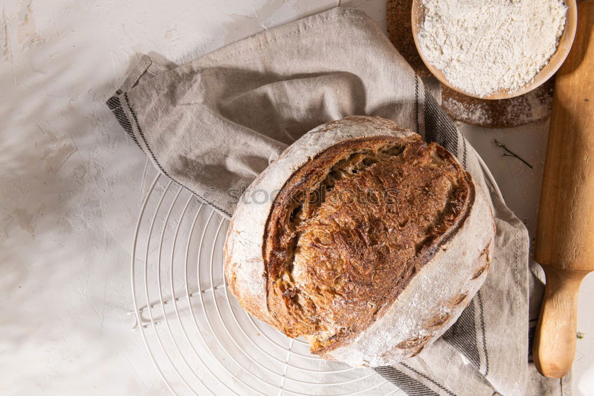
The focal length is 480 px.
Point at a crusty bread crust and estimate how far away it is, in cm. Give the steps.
Location: (398, 271)
Opposite edges: (224, 259), (493, 228)
Span in the image = √((493 − 224)² + (259 − 228)²) = 271 px
Real span ≈ 18.8 cm
Depth = focal length × real span / span in the image = 480 × 18.8 / 271 = 33.3 cm
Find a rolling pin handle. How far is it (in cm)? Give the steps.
Location: (557, 322)
Opposite edges: (551, 377), (564, 270)
Span in the image = √((564 − 551)² + (377 − 270)²) = 108 px
Real span ≈ 9.4 cm
Depth = focal length × real span / span in the image = 480 × 9.4 / 108 = 41.8 cm
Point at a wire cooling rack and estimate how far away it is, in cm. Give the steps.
Location: (214, 317)
Opposite edges: (134, 236), (401, 394)
Span in the image = √((401 − 134)² + (394 − 236)²) = 310 px
Real span ≈ 29.2 cm
Depth = focal length × real span / span in the image = 480 × 29.2 / 310 = 45.2 cm
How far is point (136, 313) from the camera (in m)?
0.442
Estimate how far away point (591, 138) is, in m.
0.405
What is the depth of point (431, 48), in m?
0.395
